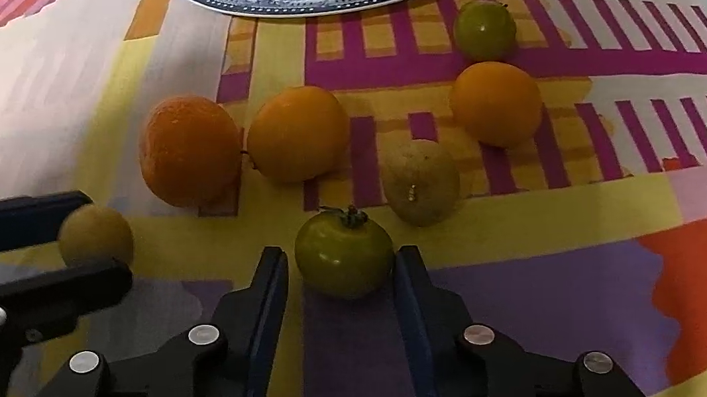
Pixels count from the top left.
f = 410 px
Operator: How wide must the gripper open to fit around the green tomato-like fruit seen at 342,253? (Unit: centimetres)
Robot: 2.9 centimetres wide.
Operator: The green tomato-like fruit seen at 342,253 — depth? (Unit: centimetres)
Robot: About 11.1 centimetres.
